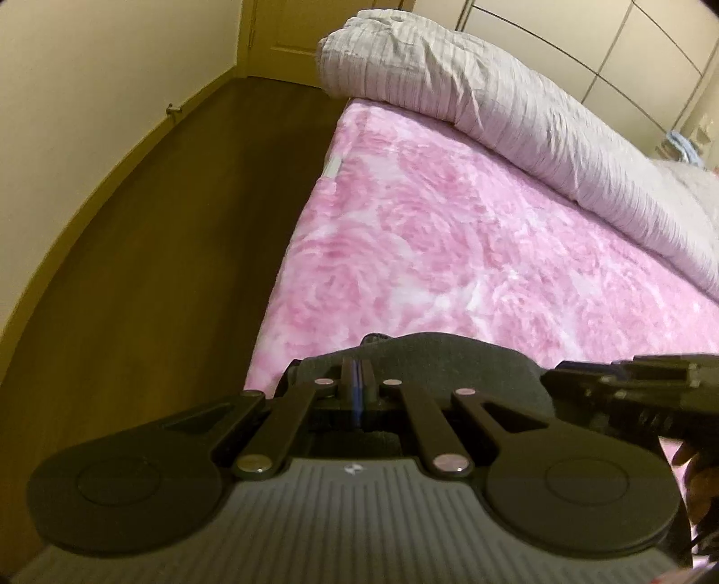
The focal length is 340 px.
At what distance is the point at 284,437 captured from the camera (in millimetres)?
68

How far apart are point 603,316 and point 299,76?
1.797m

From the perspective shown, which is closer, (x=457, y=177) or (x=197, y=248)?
(x=457, y=177)

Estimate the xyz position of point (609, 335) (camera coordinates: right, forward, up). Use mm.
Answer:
(344, 351, -64)

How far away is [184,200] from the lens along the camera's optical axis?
3.225ft

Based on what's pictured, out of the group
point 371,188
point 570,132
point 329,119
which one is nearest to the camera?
point 371,188

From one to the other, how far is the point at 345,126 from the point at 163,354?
656mm

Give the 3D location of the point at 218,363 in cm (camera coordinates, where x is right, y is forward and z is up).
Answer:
(-32.0, 74.2, -17.9)

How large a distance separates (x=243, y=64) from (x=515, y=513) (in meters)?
2.000

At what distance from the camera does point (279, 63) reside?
1.482 meters

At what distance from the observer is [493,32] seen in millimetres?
1224

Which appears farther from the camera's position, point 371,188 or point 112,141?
point 112,141

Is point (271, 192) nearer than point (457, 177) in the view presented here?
No

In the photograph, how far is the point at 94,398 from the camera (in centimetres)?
59.0

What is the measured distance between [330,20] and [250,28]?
416mm

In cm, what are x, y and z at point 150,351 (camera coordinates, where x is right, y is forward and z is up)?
(-49.5, 70.2, -15.6)

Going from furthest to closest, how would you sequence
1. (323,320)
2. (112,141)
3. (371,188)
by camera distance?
(112,141)
(371,188)
(323,320)

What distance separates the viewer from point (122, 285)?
76.7cm

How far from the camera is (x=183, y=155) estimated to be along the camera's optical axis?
109.8 centimetres

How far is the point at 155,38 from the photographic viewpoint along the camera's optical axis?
75.1 cm

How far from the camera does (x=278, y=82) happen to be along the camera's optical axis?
1602 mm

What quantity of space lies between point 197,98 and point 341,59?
117.4cm

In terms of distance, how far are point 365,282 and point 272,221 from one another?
32.31 inches
